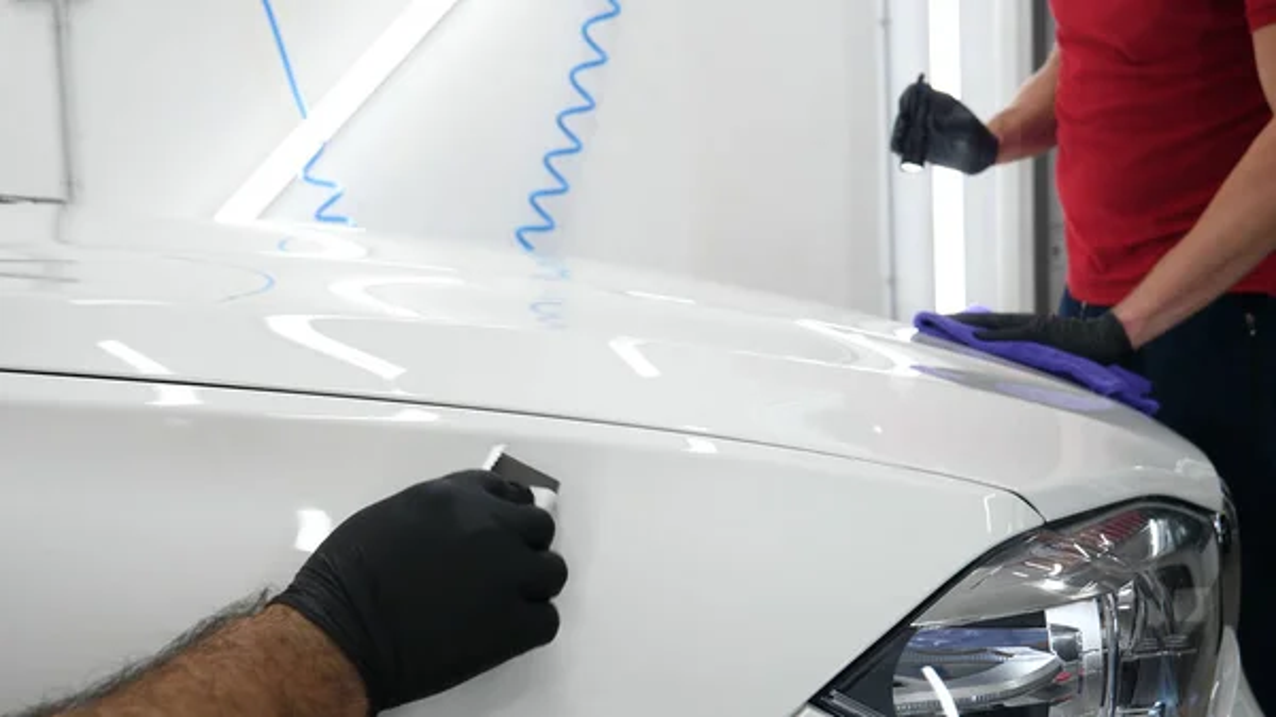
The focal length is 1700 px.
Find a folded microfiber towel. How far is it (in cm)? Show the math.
Position in the image: (1047, 362)
Opposite edges: (915, 318), (1160, 405)
Span in pixels = √((1160 - 915)² + (405 - 318)²) = 260 px
Real span ≈ 24.5 cm
Depth = focal length · real span / span in pixels = 1700 · 24.5 / 260 = 160.2 cm
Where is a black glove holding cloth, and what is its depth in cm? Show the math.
Position in the image: (1058, 332)
Opposite edges: (953, 318), (1132, 347)
Span in pixels = √((1132 - 953)² + (347 - 318)²) = 181 px
Real span ≈ 18.5 cm
Depth = focal length · real span / span in pixels = 1700 · 18.5 / 181 = 173.8 cm
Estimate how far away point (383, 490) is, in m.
1.183
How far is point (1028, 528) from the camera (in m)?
1.208
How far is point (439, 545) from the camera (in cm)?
116.8
